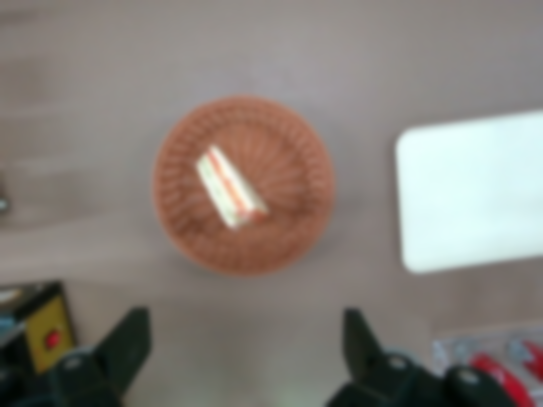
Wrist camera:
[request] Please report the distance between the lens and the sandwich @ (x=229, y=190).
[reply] 483 mm
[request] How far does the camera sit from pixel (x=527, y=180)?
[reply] 594 mm
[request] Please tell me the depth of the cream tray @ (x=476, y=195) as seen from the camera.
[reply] 597 mm
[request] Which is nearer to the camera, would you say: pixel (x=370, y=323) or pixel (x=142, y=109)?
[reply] pixel (x=142, y=109)
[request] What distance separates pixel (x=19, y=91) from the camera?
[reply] 542 mm
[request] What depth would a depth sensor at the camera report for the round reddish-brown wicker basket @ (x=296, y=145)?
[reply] 552 mm
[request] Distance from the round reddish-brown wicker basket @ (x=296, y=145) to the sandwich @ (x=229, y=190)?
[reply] 146 mm
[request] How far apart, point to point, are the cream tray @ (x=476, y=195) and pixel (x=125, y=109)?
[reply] 638 mm
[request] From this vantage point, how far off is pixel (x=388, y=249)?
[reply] 613 mm
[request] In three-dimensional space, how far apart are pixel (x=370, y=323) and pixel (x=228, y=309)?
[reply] 280 mm
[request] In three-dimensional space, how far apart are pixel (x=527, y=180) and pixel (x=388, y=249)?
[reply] 279 mm
